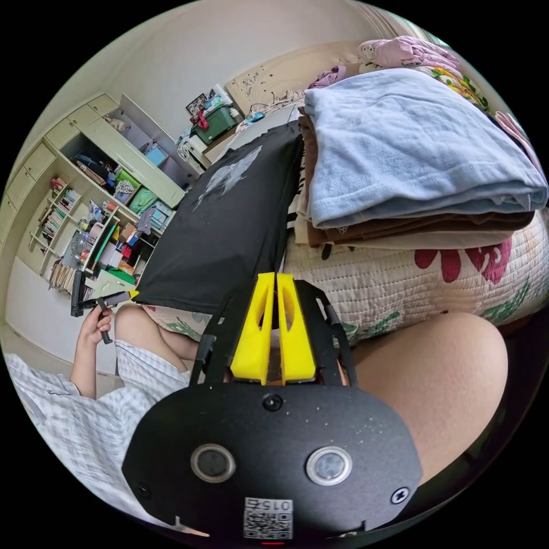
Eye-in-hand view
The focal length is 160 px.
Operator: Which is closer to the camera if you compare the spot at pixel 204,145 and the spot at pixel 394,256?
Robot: the spot at pixel 394,256
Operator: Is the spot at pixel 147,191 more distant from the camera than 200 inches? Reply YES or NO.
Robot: NO
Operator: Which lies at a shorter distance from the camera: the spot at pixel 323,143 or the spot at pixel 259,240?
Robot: the spot at pixel 323,143
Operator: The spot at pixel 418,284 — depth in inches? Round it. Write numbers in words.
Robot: eight inches
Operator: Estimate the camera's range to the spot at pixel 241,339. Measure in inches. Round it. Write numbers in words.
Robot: three inches
